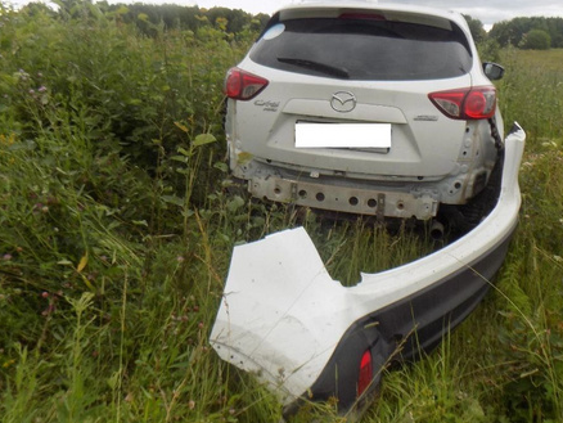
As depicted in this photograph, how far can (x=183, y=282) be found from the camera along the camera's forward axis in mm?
2271

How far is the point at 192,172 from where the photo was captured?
2.51 metres

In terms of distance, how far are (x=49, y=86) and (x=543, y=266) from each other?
11.4 feet

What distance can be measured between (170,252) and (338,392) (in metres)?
1.18

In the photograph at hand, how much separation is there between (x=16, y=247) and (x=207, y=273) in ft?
2.65

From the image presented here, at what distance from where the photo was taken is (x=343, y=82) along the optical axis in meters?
2.84

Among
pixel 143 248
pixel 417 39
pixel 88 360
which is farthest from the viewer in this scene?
pixel 417 39

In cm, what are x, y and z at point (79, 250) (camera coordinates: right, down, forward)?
(-90, 17, 239)

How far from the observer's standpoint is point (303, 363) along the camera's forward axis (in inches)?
66.1

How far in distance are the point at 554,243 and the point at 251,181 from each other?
2.05 m

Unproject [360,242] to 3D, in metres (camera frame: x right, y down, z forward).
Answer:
(0.48, 0.19, 3.09)

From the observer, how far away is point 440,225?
10.0 ft

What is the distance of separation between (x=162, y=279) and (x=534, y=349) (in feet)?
5.38

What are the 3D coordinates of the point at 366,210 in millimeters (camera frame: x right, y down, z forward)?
(500, -8, 2943)

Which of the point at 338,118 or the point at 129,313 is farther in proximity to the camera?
the point at 338,118

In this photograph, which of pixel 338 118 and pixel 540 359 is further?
pixel 338 118

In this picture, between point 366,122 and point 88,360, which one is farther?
point 366,122

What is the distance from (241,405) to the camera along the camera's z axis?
5.96 ft

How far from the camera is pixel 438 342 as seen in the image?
7.27 ft

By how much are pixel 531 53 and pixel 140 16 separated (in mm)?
8824

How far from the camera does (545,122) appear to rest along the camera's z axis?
6068 millimetres

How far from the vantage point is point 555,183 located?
13.3ft

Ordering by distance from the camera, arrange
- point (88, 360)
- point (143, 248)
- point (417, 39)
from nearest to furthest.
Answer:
point (88, 360), point (143, 248), point (417, 39)
